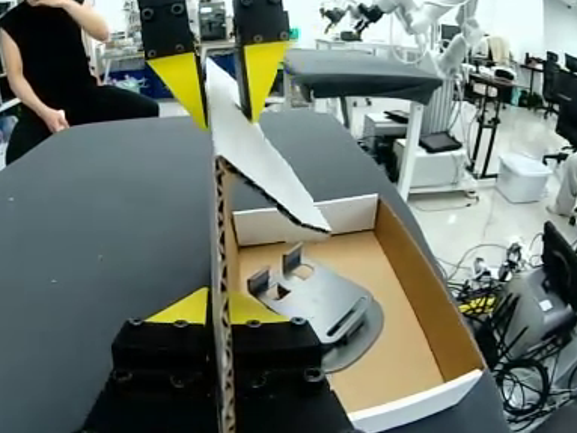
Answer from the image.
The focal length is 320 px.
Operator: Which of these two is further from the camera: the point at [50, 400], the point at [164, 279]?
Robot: From the camera's viewpoint, the farther of the point at [50, 400] and the point at [164, 279] is the point at [164, 279].
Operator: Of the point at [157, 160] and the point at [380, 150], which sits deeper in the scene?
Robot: Given the point at [157, 160] and the point at [380, 150], the farther one from the lens is the point at [380, 150].
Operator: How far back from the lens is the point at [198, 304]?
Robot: The distance from the camera to the point at [198, 304] comes out to 0.099 m.
